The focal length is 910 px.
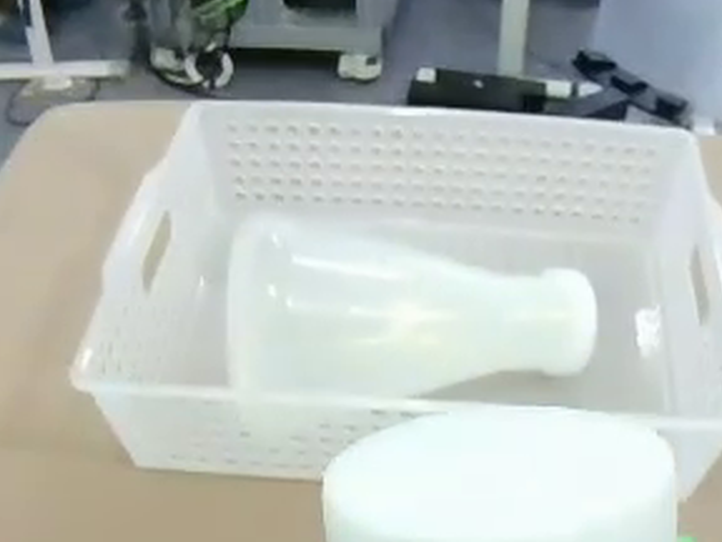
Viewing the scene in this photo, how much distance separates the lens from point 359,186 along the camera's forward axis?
0.532 metres

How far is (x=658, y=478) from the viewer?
119 millimetres

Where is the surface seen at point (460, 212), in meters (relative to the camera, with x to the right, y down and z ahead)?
(0.057, -0.035, 0.532)

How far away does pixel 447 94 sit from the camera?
213.3 centimetres

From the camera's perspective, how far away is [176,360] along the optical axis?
1.536ft

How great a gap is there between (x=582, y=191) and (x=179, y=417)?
10.44 inches

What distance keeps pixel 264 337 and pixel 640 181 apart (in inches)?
9.68

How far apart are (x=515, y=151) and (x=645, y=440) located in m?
0.386

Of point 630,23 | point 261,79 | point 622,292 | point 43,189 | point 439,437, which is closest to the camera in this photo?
point 439,437

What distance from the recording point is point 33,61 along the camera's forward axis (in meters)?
2.355

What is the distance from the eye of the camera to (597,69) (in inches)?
90.55

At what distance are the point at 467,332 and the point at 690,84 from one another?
84.91 inches

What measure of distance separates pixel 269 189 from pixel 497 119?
0.466 feet

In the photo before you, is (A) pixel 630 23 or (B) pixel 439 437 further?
(A) pixel 630 23

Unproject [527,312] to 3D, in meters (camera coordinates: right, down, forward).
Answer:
(0.076, 0.018, 0.411)

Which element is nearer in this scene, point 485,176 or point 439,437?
point 439,437

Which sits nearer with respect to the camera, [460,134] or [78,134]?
[460,134]

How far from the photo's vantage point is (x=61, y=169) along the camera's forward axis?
1.997 ft

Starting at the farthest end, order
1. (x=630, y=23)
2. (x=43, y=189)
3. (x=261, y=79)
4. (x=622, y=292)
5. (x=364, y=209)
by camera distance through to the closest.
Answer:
(x=630, y=23)
(x=261, y=79)
(x=43, y=189)
(x=364, y=209)
(x=622, y=292)

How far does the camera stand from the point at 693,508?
39.1 centimetres

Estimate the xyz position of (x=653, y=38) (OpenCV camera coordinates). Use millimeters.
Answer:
(820, -689, 2495)

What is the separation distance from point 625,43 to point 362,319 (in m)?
2.305

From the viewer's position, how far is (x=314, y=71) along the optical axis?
92.41 inches
